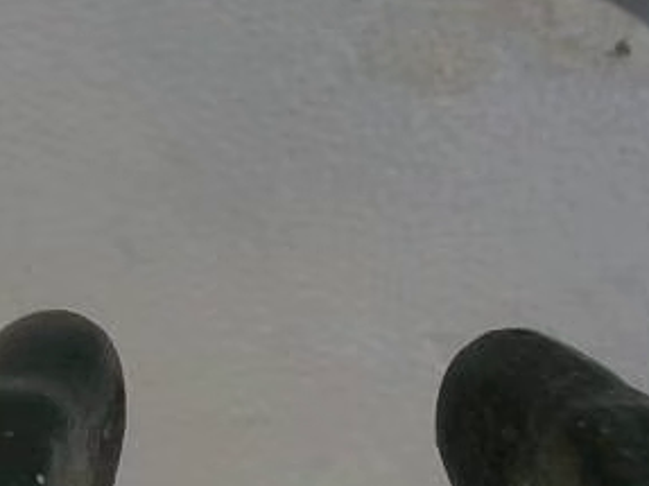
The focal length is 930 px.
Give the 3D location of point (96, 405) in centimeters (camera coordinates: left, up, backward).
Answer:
(2.2, -1.6, -8.5)

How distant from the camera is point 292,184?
0.31 meters

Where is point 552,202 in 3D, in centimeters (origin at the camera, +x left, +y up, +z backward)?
(-7.3, 1.2, -30.9)

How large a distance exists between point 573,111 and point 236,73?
10.3 cm

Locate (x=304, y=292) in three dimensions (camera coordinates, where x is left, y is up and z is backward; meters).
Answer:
(0.007, -0.018, -0.330)

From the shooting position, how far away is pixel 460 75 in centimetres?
28.7

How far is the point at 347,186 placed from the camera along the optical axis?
0.31m

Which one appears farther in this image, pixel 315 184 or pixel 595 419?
pixel 315 184

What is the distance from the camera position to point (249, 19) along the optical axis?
279 millimetres

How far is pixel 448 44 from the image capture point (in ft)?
0.93

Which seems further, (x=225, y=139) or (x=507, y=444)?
(x=225, y=139)

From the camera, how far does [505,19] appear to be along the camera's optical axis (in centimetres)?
27.8

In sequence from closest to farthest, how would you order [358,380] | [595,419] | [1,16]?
[595,419]
[1,16]
[358,380]

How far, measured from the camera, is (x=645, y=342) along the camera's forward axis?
33.9 cm

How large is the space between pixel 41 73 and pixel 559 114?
162mm

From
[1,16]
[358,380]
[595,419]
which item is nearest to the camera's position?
[595,419]

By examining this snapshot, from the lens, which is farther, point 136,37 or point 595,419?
point 136,37

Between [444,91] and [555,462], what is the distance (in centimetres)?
22.1

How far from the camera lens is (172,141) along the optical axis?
11.81 inches

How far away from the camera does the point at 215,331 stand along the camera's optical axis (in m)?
0.34

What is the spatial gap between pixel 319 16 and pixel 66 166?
9.8cm

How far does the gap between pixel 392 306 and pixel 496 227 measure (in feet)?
0.15
